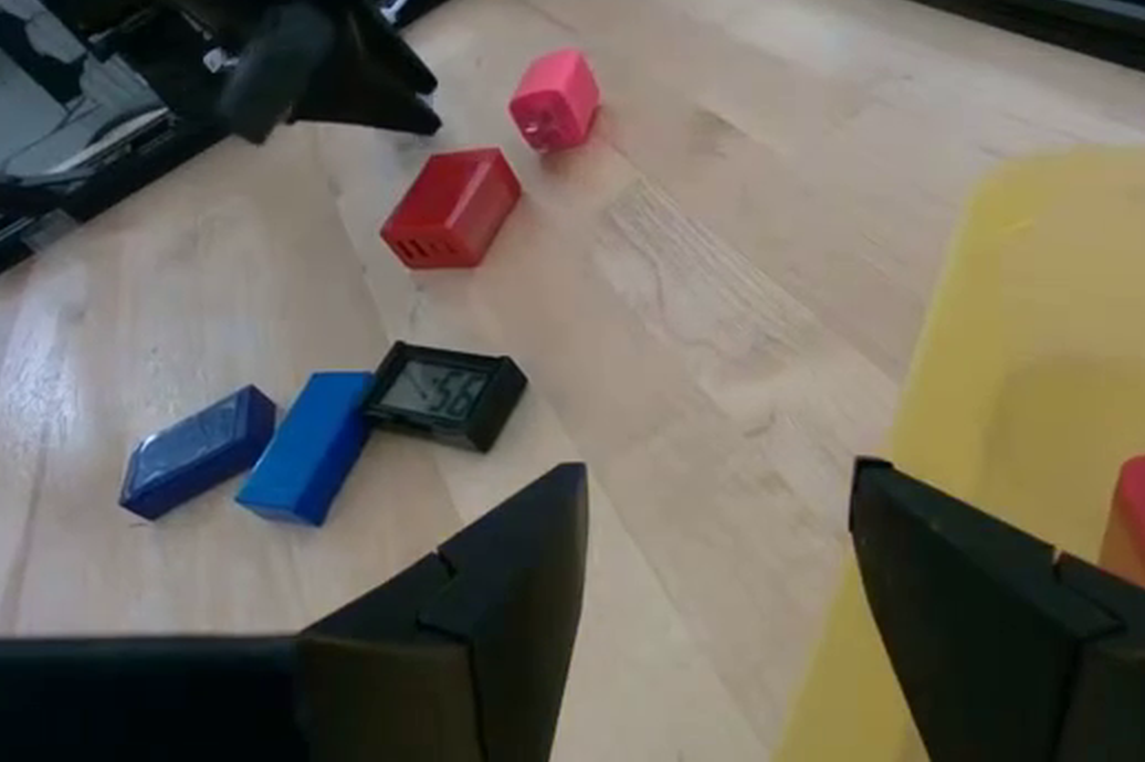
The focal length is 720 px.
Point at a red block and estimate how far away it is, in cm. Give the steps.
Pixel: (460, 197)
Edges: (415, 268), (495, 149)
Apparent span = √((495 - 415)² + (268 - 149)²) = 143 px
Physical span ≈ 6.9 cm
Distance from the camera = focal length × physical span / apparent span = 720 × 6.9 / 143 = 34.7 cm
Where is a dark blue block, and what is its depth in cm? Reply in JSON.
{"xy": [206, 449], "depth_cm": 29.3}
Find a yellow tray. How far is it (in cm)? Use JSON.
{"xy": [1139, 327], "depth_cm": 18.7}
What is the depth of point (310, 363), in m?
0.336
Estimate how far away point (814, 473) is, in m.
0.210
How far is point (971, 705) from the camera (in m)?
0.073
